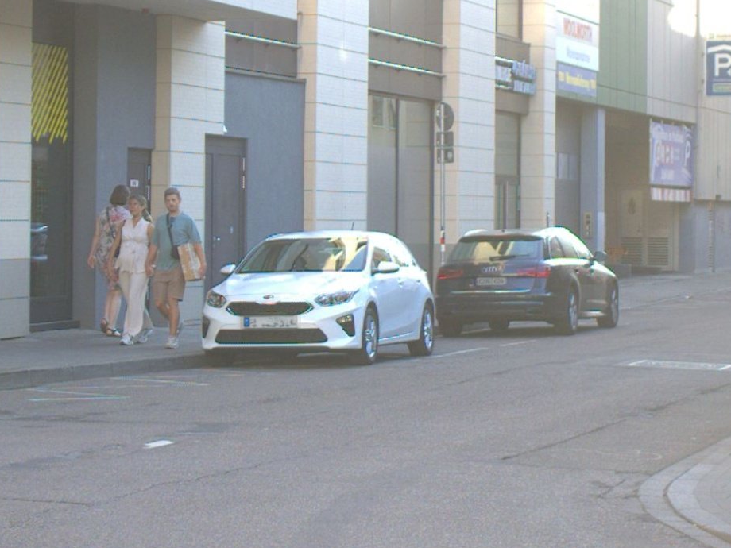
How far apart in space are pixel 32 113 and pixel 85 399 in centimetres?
741

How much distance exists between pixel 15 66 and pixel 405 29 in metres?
15.1

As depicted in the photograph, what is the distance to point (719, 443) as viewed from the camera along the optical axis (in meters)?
19.7

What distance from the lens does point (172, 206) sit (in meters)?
30.3

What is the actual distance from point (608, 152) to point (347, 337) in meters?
33.4

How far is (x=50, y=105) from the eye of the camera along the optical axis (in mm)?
30007

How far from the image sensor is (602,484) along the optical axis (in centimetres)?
1654

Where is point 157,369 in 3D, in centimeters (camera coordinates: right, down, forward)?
(-208, 95, 2723)

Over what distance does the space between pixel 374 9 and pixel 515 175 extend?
30.4 ft

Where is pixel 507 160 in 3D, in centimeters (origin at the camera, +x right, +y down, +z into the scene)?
(254, -204, 4911)

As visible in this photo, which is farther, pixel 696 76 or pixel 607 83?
pixel 696 76

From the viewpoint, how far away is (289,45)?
38.2m

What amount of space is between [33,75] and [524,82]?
2265cm

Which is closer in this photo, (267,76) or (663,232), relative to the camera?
(267,76)

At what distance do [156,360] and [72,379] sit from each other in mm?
2112

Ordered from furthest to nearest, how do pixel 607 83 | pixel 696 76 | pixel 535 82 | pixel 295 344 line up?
pixel 696 76
pixel 607 83
pixel 535 82
pixel 295 344

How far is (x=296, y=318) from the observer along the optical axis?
28174 mm

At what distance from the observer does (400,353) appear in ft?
94.9

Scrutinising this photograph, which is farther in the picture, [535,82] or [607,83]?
[607,83]

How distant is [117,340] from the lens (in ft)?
100

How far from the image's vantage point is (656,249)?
240 ft

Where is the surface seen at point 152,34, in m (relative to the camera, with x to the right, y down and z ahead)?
(-2.59, -2.90, 33.08)

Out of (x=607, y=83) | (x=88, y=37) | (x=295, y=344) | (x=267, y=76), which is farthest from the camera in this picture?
(x=607, y=83)
